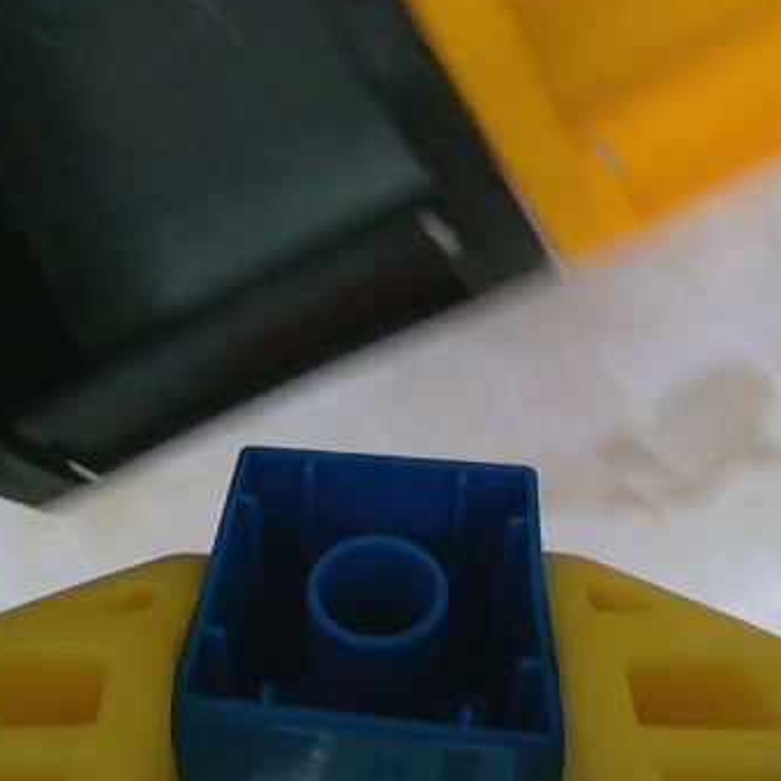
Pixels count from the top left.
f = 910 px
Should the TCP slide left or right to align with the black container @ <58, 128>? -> left
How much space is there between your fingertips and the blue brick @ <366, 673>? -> 2.5 centimetres
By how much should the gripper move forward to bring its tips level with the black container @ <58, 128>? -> 13.6 centimetres
